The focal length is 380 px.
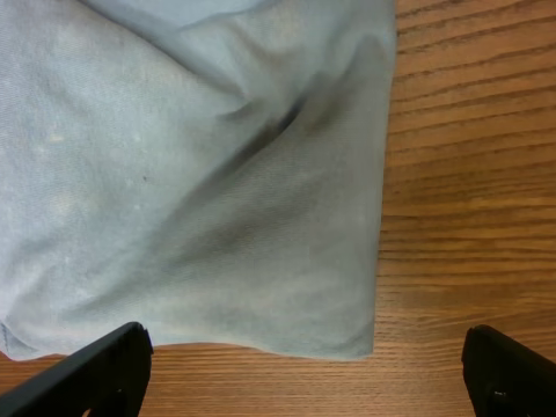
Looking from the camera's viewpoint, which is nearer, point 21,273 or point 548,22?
point 548,22

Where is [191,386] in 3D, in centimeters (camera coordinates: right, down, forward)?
(-5.8, 12.1, 26.0)

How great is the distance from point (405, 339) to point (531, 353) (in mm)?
165

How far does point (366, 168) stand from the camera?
7.22 inches

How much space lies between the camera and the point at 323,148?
182 mm

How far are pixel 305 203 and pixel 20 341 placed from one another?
200 mm

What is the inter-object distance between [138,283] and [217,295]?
46 millimetres

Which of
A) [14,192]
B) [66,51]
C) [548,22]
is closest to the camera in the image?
[548,22]

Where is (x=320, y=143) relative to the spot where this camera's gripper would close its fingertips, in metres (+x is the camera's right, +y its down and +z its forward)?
(0.014, -0.066, 0.088)

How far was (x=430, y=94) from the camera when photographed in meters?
0.175

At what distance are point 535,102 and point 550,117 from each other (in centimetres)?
1.1

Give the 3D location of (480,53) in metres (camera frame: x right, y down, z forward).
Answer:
(0.093, -0.071, 0.165)

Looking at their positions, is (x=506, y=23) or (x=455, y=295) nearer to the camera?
(x=506, y=23)

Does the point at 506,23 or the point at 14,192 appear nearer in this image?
the point at 506,23

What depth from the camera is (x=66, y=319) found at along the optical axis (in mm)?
229

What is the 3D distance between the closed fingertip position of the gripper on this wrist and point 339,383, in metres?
0.173

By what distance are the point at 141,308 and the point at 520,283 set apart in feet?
0.713

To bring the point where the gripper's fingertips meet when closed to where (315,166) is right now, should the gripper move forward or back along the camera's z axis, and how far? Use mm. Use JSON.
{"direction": "forward", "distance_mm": 90}

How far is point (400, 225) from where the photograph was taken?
0.200 metres

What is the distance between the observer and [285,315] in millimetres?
212

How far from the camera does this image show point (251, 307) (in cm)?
21.2

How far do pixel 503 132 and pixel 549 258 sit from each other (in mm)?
79

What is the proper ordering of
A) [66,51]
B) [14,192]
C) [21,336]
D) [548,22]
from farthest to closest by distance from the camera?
[21,336] > [14,192] > [66,51] > [548,22]

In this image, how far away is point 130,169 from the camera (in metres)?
0.199

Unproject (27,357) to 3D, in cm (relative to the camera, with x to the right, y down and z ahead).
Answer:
(-16.0, 9.6, 25.3)

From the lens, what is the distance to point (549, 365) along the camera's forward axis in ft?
0.217

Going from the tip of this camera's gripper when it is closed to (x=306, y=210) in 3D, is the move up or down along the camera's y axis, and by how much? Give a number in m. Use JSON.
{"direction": "up", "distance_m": 0.034}
